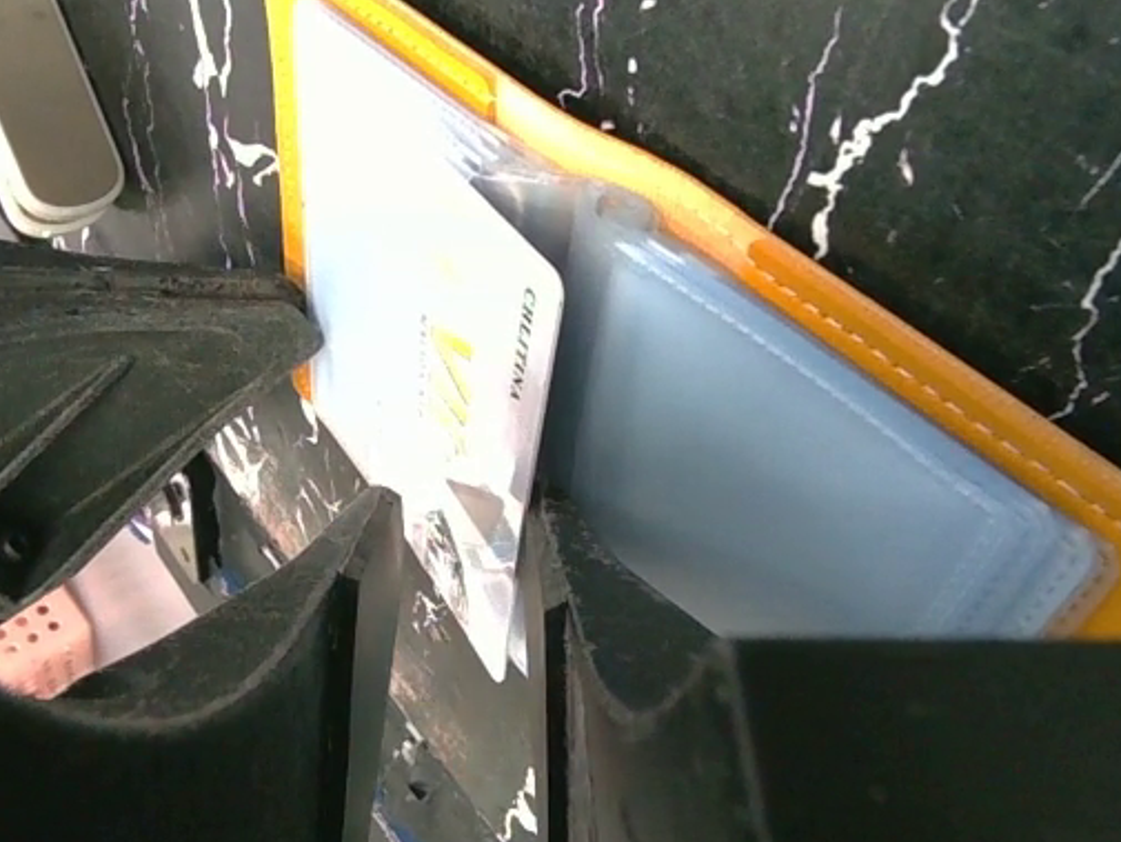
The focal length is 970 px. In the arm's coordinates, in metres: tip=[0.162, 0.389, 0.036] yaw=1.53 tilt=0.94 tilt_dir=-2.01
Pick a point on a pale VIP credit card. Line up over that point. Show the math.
Pale VIP credit card: at (453, 372)
Spot straight below the gripper: (483, 493)
Error right in the picture ≈ -0.008 m
Error up in the picture ≈ 0.019 m
Picture right, in the arm's axes = (cos(yaw), sin(yaw)) = (cos(1.53), sin(1.53)) = (0.041, 0.999)
Picture up, in the arm's axes = (-sin(yaw), cos(yaw)) = (-0.999, 0.041)
Move = error right × picture right + error up × picture up = -0.008 × (0.041, 0.999) + 0.019 × (-0.999, 0.041) = (-0.019, -0.007) m
New position = tip + move = (0.162, 0.389) + (-0.019, -0.007) = (0.143, 0.382) m
Distance to move = √((-0.019)² + (-0.007)²) = 0.02025 m
Lined up before moving (within 0.02 m)? 0.02025 ≥ 0.02, so no
